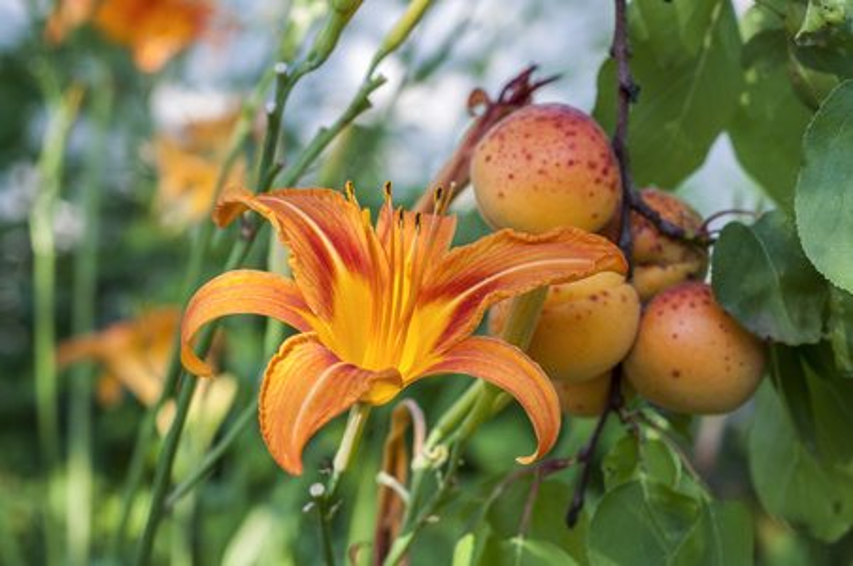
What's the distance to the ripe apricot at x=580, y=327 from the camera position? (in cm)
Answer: 42.1 cm.
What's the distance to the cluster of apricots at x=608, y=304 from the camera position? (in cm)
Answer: 42.5 cm.
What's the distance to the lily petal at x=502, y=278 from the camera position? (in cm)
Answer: 38.3 cm.
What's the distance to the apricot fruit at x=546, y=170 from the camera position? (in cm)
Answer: 41.4 cm.
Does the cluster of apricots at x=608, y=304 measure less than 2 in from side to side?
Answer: No.
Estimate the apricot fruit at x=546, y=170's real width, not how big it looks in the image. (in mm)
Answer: 43 mm.
